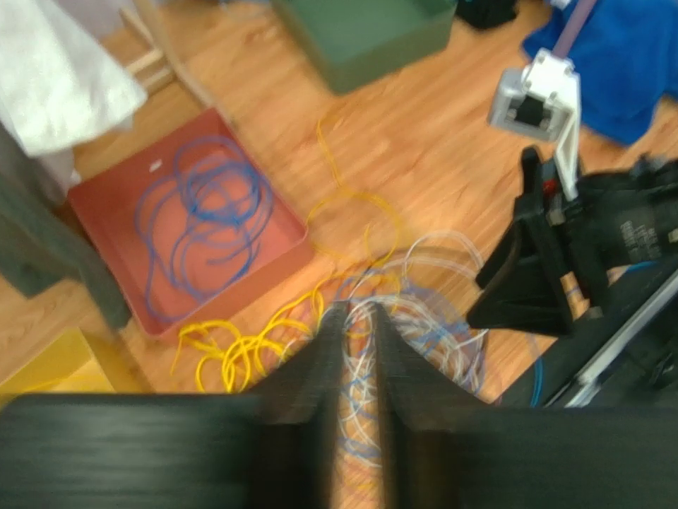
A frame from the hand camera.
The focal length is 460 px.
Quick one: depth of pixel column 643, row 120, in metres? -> 0.531
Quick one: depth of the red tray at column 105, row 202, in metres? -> 0.530
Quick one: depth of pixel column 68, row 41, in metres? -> 0.316
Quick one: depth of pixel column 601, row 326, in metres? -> 0.460
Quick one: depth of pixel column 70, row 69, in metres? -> 0.315
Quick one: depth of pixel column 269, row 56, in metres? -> 0.631
